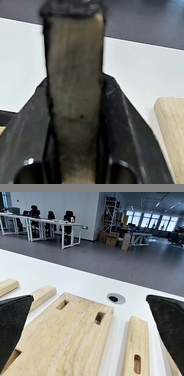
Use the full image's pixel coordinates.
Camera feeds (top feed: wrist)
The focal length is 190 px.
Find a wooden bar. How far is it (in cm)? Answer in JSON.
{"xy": [73, 42], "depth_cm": 4.9}
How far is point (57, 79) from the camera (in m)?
0.054
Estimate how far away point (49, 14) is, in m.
0.046
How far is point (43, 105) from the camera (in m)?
0.063
